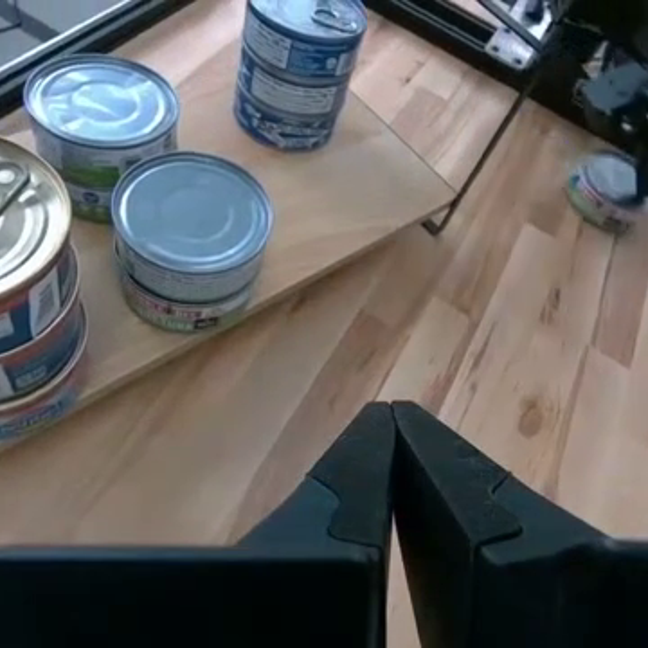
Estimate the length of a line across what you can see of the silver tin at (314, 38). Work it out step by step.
Actual size ≈ 8.2 cm
Endpoints: (243, 38), (360, 38)
Size in the image = 360 − 243 = 117 px
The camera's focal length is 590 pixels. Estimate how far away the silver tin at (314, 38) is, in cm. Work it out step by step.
Depth = focal length × actual size ÷ size in the image = 590 × 8.2 ÷ 117 = 41.4 cm
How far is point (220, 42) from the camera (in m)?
0.570
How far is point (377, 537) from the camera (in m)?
0.060
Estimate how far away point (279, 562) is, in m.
0.035
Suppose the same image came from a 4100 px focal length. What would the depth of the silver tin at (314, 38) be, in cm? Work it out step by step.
Depth = focal length × actual size ÷ size in the image = 4100 × 8.2 ÷ 117 = 287.4 cm
